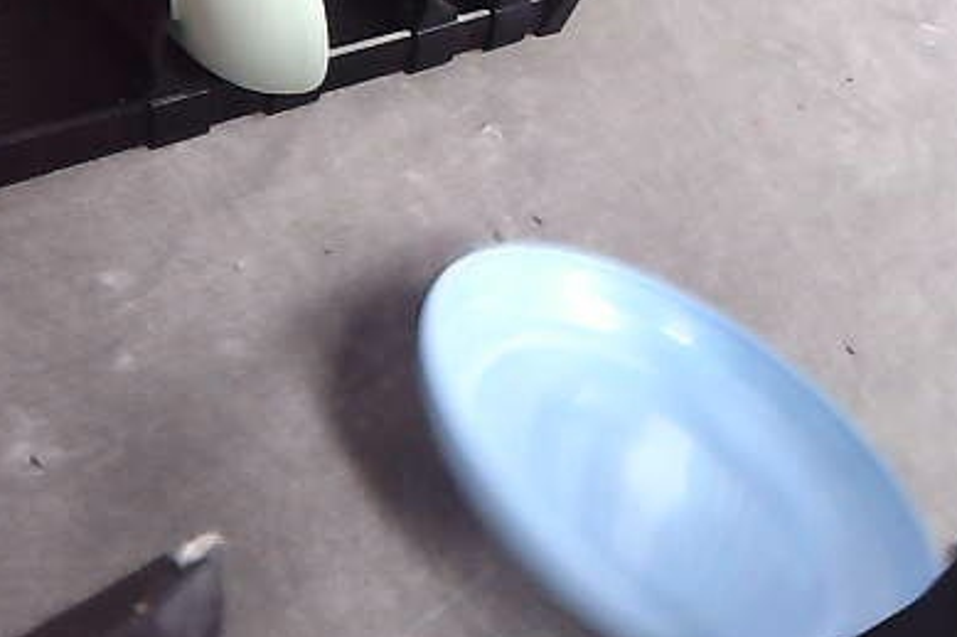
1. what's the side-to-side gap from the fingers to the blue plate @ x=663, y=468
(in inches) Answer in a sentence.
The left-right offset of the blue plate @ x=663, y=468 with respect to the end effector is 0.6 inches to the right.
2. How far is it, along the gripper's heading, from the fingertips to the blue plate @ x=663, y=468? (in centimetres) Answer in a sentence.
The blue plate @ x=663, y=468 lies ahead of the gripper tips, along the gripper axis, by 27.5 centimetres.
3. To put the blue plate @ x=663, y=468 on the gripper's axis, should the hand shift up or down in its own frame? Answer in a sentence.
To aim directly at the blue plate @ x=663, y=468, the end effector must shift, in its own frame, down.
